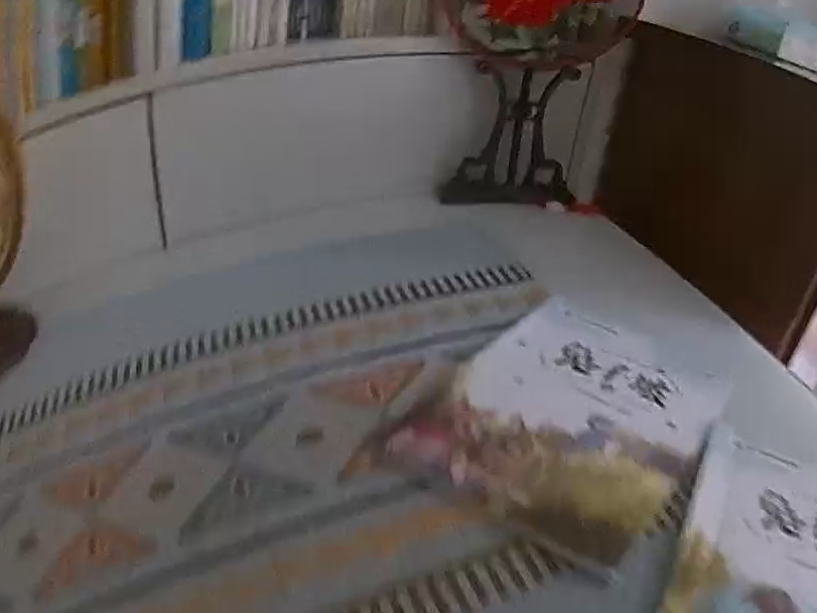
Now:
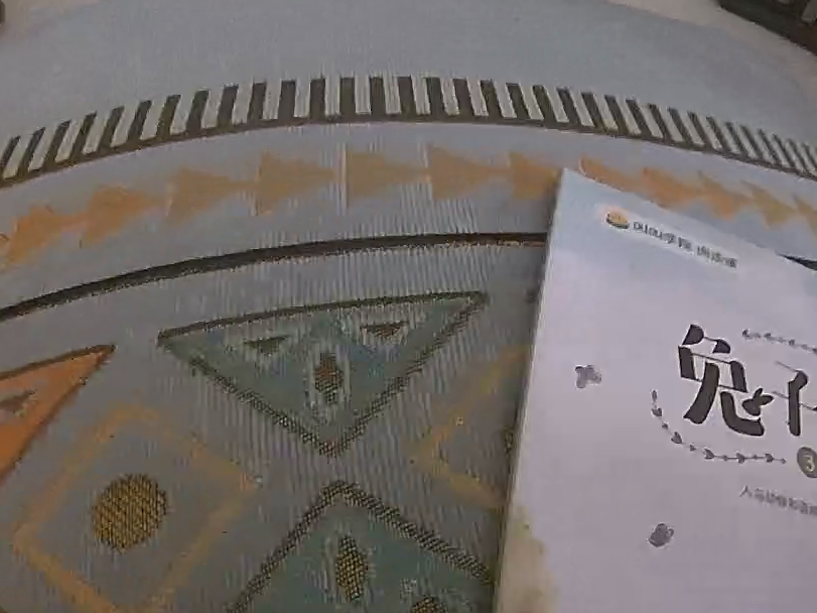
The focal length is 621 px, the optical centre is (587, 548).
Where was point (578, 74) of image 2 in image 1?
[337, 288]
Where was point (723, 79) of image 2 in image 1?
[429, 254]
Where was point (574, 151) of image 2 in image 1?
[331, 328]
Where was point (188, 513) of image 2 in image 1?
[184, 484]
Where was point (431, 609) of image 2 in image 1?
[269, 494]
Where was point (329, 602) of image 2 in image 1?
[233, 498]
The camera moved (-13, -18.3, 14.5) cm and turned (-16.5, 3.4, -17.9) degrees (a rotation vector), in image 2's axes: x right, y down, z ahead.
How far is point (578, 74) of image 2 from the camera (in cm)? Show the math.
Same point in image 1: (337, 288)
Lens distortion: too large to triangulate
Depth ~ 20.3 cm
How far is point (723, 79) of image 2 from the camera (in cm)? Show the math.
Same point in image 1: (429, 254)
Lens distortion: too large to triangulate
Depth ~ 24.9 cm
